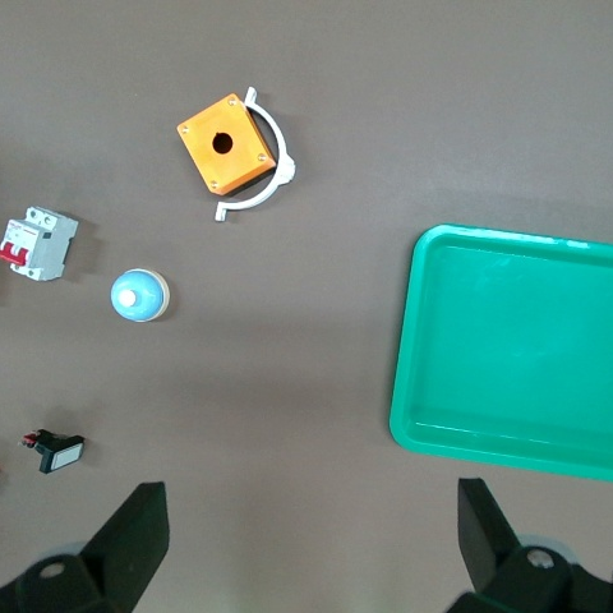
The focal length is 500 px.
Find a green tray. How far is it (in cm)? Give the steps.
Location: (553, 354)
Endpoints: (539, 469), (571, 240)
Apparent span = √((571 − 539)² + (469 − 240)²) = 231 px
Real span ≈ 26.2 cm
Distance = focal length × real span / apparent span = 500 × 26.2 / 231 = 56.7 cm
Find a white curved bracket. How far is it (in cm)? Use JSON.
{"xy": [284, 173], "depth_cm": 55.7}
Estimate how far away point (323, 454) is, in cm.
61.1
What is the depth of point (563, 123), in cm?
54.4
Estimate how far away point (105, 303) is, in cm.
60.7
